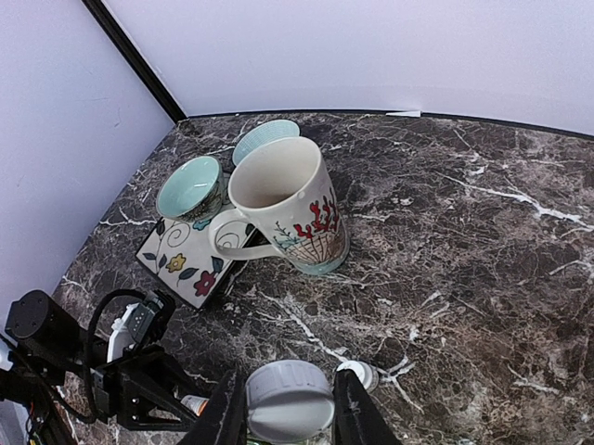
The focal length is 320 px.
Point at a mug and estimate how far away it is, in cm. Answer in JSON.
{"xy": [314, 236], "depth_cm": 30.0}
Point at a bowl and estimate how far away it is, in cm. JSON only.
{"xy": [180, 199], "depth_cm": 48.8}
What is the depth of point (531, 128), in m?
0.351
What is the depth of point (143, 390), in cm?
24.2
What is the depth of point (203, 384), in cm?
33.5
